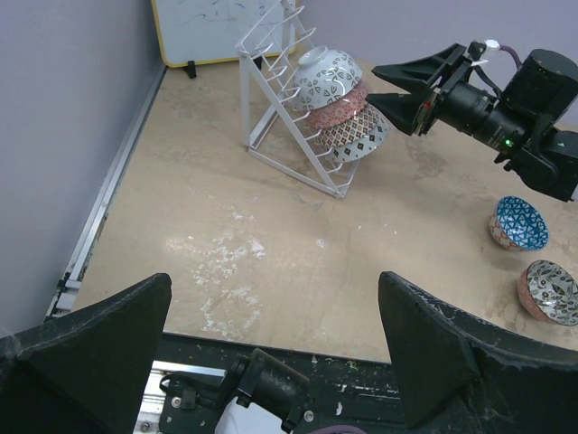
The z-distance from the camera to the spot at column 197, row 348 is 482 mm.
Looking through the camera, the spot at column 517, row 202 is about 697 mm away.
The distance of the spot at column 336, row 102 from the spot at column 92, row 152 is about 376 mm.
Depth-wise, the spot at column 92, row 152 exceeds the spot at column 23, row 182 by 142 mm.
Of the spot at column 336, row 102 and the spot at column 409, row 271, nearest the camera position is the spot at column 336, row 102.
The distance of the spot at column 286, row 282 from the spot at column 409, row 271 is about 226 mm.
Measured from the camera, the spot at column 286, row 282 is 552 mm away.
